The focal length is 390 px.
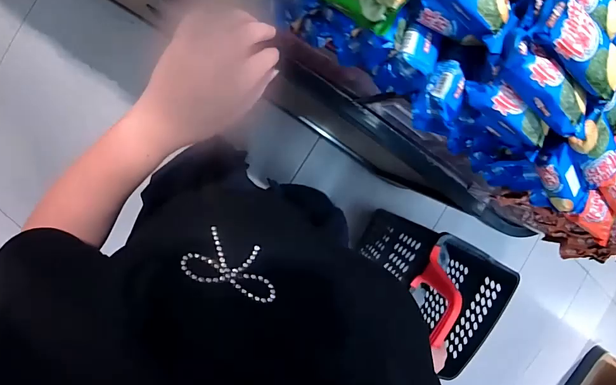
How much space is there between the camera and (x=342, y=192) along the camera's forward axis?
1.402 metres

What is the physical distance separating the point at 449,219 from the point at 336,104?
2.118 feet

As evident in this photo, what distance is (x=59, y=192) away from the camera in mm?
296

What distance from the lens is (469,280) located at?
1.280 m

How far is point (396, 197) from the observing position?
145.5cm

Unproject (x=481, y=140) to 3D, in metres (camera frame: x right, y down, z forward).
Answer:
(0.216, -0.053, 0.444)

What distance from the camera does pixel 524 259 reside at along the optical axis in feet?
5.709

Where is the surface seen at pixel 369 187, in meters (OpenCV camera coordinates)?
(0.223, -0.013, 1.416)

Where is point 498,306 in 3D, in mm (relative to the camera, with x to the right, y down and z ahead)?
(616, 373, 1097)

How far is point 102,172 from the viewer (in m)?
0.284

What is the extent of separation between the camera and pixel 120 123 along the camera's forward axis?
0.908 ft

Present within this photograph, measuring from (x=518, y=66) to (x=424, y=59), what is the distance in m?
0.122

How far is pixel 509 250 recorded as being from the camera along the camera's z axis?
1735 millimetres

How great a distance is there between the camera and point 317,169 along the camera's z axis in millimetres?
1415
